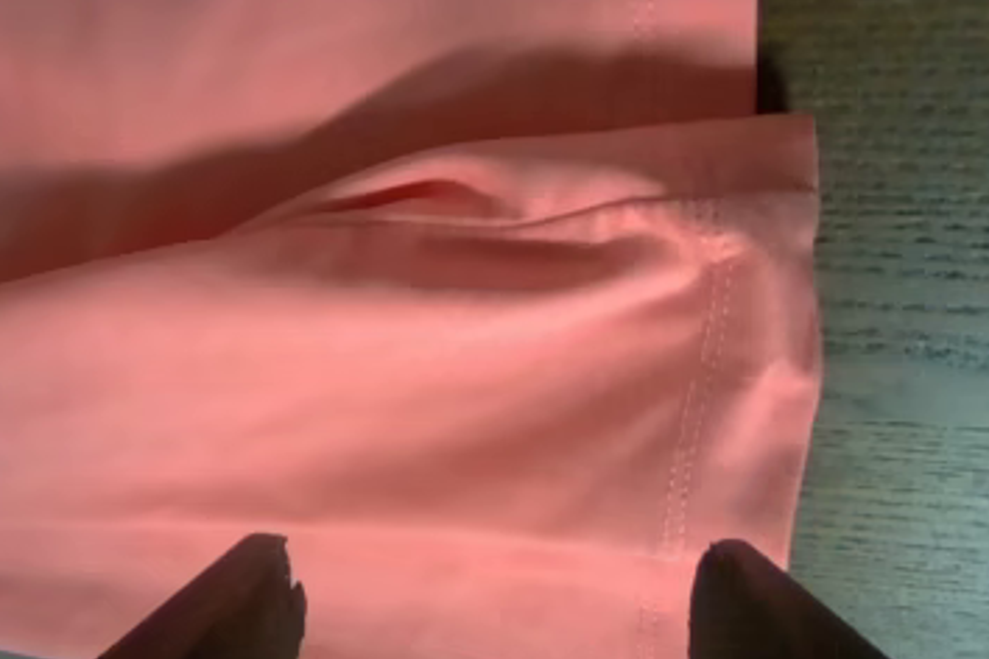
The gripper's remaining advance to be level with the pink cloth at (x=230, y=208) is 0.08 m.
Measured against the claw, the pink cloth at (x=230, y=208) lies left.
